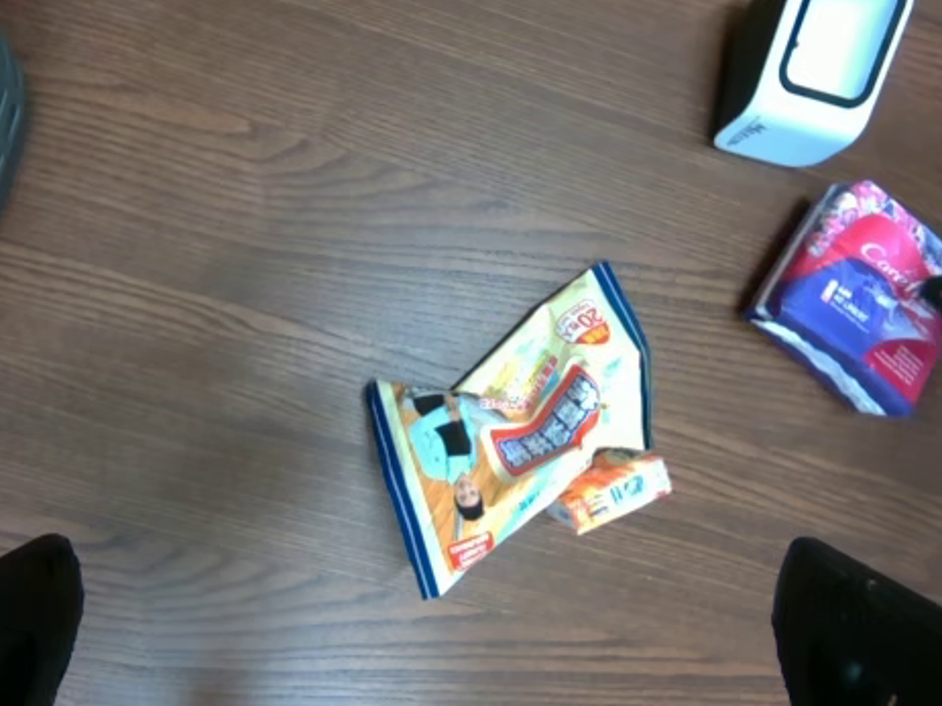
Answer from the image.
How much reach is still needed along the approach axis to get level with the yellow packet at (x=489, y=442)?
Answer:
about 0.278 meters
what's the side-to-side gap from the fingers to the yellow packet at (x=489, y=442)
Answer:
right by 0.045 meters
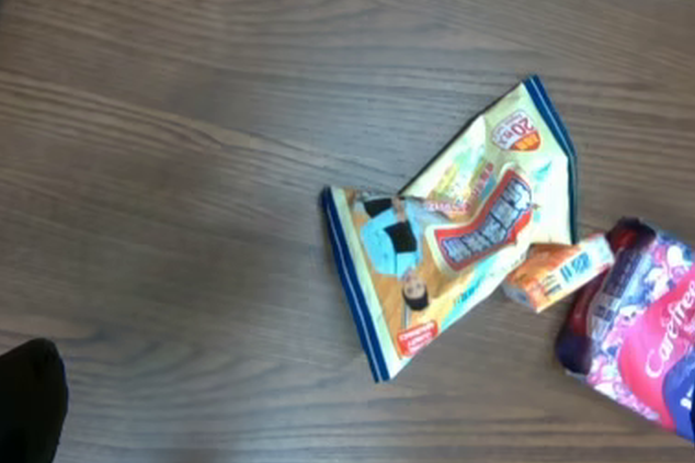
How much reach is still needed along the approach axis to get level with the yellow packet at (x=431, y=243)?
Answer:
about 0.282 meters
what's the side-to-side gap from the fingers to the yellow packet at (x=431, y=243)
Answer:
right by 0.042 meters
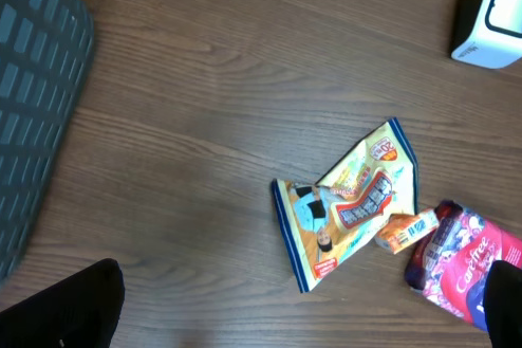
How much reach is still needed along the approach axis to get level with the yellow packet at (x=333, y=212)?
Answer:
about 0.277 meters
what's the side-to-side gap from the fingers to the yellow packet at (x=333, y=212)
Answer:
right by 0.042 meters
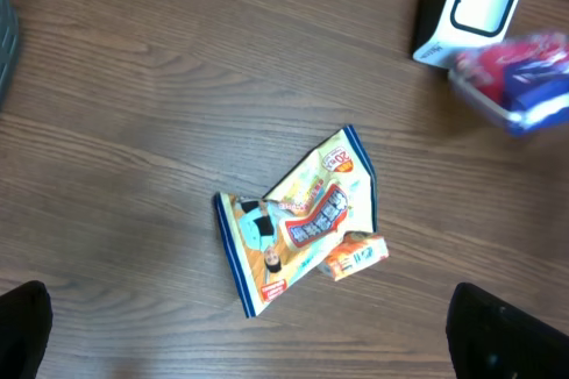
How much reach is still needed along the approach axis to get level with the yellow packet at (x=282, y=234)?
Answer:
about 0.270 meters
what's the side-to-side gap from the fingers to the yellow packet at (x=282, y=234)
Answer:
right by 0.041 meters
